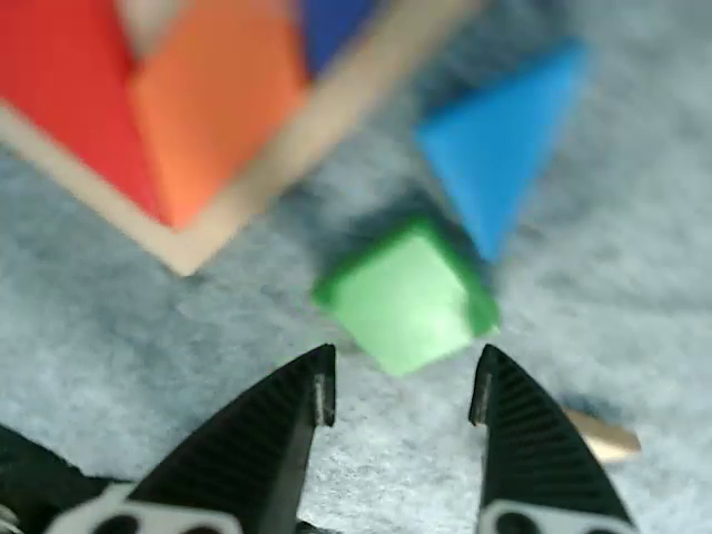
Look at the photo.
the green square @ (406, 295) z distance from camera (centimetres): 12.2
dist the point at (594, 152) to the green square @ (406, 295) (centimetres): 5.2
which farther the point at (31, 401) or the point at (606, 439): point at (31, 401)
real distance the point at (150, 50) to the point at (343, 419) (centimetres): 12.0
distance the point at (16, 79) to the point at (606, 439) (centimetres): 17.2
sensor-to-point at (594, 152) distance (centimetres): 10.6
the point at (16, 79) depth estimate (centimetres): 10.1
